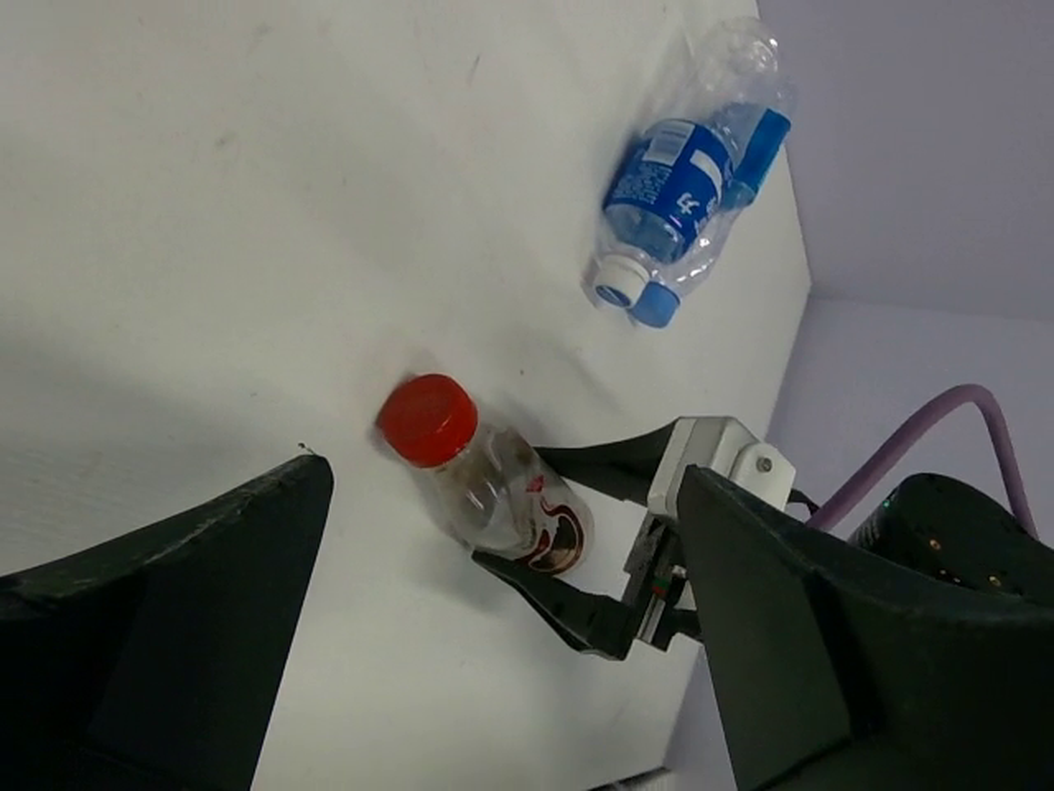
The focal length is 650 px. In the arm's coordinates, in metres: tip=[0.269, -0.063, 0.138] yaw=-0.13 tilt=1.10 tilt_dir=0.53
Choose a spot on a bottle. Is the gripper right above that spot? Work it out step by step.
Bottle: at (511, 506)
Spot straight below the gripper: (189, 386)
Offset right in the image ≈ 0.128 m
Offset up in the image ≈ -0.086 m
Image right, in the arm's axes = (cos(yaw), sin(yaw)) = (cos(-0.13), sin(-0.13)) = (0.992, -0.130)
Image up, in the arm's axes = (-sin(yaw), cos(yaw)) = (0.130, 0.992)
Move = offset right × image right + offset up × image up = 0.128 × (0.992, -0.130) + (-0.086) × (0.130, 0.992) = (0.116, -0.102) m
Target = tip + move = (0.269, -0.063) + (0.116, -0.102) = (0.385, -0.165) m
Distance to move = √(0.116² + (-0.102)²) = 0.154 m
Lined up (within 0.02 m)? 0.154 ≥ 0.02, so no
